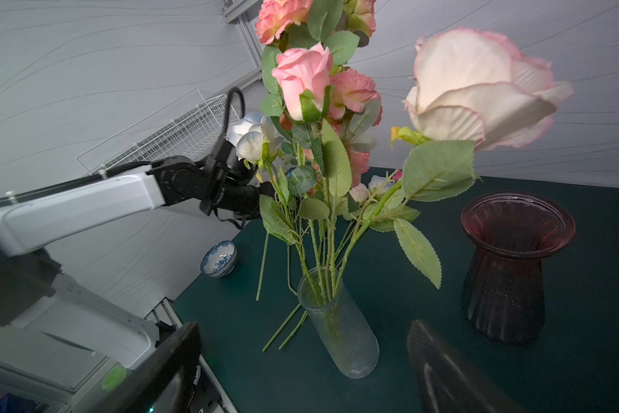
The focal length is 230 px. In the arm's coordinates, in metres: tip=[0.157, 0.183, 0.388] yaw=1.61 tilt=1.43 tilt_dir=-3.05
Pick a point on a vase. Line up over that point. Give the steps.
Vase: at (518, 227)
Where the gripper would land: below the image
Gap right in the image ≈ 0.223 m
Gap up in the image ≈ 0.182 m
Image right, in the arm's axes = (cos(yaw), sin(yaw)) = (cos(1.61), sin(1.61)) = (-0.039, 0.999)
Image up, in the arm's axes = (-sin(yaw), cos(yaw)) = (-0.999, -0.039)
Move = gap right * image right + gap up * image up = 0.223 * (-0.039, 0.999) + 0.182 * (-0.999, -0.039) = (-0.191, 0.216) m
New position = tip + move = (0.157, 0.183) + (-0.191, 0.216) = (-0.034, 0.399) m
Length of the move = sqrt((-0.191)^2 + 0.216^2) = 0.288 m
Lined up already (within 0.02 m)? 0.288 >= 0.02, so no
